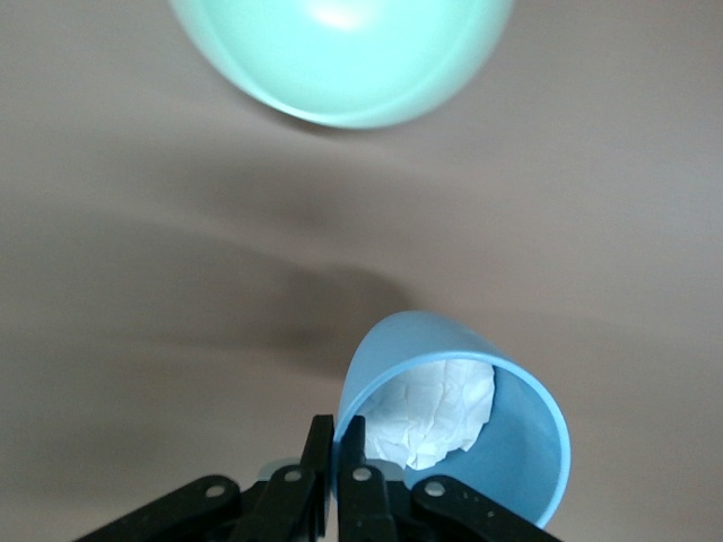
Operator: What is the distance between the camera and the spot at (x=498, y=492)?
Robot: Its depth is about 6.8 inches.
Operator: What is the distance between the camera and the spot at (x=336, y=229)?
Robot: Its depth is about 10.2 inches.
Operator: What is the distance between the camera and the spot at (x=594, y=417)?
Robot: Its depth is about 13.2 inches.
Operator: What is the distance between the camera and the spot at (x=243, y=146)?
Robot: Its depth is about 9.3 inches.
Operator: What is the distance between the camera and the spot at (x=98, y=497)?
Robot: Its depth is about 11.9 inches.
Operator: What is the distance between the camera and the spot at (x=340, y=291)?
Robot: Its depth is about 10.8 inches.
